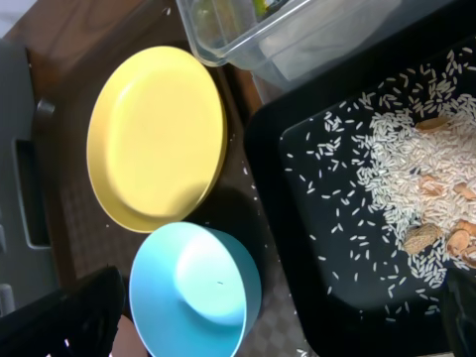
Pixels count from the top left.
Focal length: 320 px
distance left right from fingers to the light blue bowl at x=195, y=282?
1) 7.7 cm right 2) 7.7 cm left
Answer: 2
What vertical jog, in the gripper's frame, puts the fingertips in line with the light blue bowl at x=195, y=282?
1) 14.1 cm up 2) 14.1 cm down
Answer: 2
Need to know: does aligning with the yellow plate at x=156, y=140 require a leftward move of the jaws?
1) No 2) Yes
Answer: 2
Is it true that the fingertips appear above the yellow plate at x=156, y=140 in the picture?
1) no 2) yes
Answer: 1
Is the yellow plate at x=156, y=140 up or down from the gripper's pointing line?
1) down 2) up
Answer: 1
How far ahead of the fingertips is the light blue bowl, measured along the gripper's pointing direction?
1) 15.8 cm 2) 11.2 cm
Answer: 1
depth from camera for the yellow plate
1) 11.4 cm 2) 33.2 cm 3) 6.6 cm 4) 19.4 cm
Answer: 2
